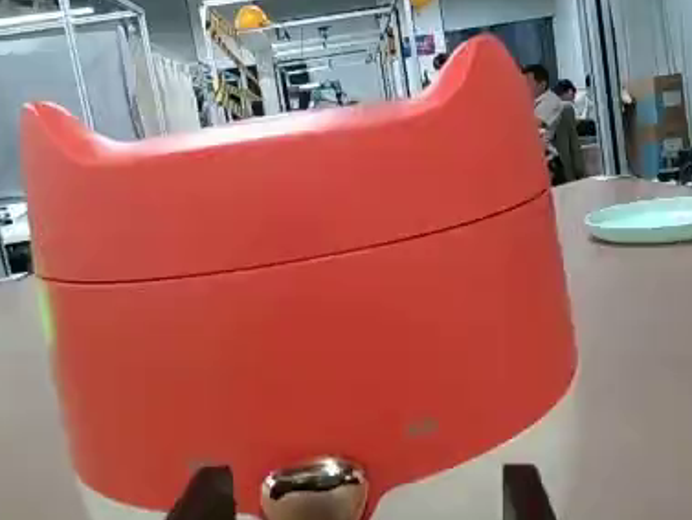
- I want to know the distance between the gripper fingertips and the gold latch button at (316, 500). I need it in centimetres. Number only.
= 2.7
